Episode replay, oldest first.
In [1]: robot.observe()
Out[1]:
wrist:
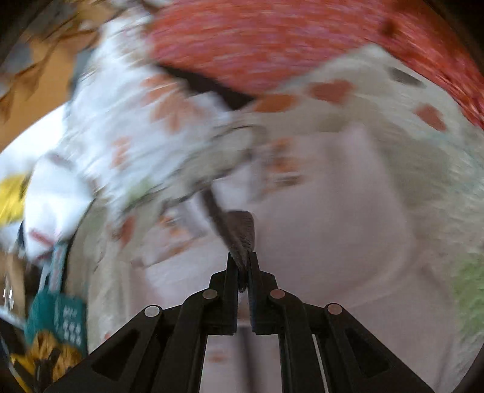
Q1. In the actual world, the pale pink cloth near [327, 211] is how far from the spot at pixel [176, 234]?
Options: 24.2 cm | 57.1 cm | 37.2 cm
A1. 24.2 cm

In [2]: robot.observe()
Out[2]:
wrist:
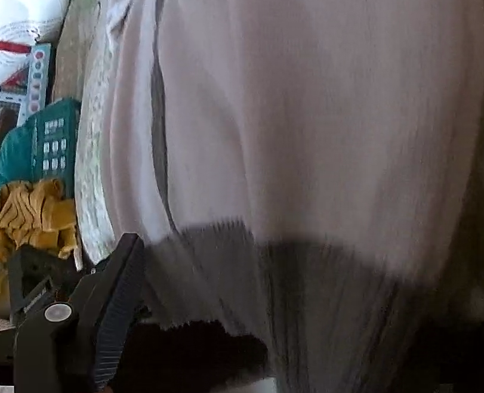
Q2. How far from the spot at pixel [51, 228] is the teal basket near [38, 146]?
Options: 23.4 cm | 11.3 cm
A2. 23.4 cm

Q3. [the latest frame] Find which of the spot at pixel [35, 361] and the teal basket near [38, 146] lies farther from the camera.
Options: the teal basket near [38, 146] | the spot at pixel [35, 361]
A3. the teal basket near [38, 146]

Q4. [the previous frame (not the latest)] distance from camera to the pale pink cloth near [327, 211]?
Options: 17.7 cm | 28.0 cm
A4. 17.7 cm

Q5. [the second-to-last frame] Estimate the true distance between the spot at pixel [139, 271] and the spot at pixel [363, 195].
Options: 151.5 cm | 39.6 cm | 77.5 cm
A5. 39.6 cm

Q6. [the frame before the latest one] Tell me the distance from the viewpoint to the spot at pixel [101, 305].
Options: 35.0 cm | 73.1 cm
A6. 35.0 cm

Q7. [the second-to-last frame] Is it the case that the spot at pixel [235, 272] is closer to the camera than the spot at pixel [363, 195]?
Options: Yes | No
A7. Yes

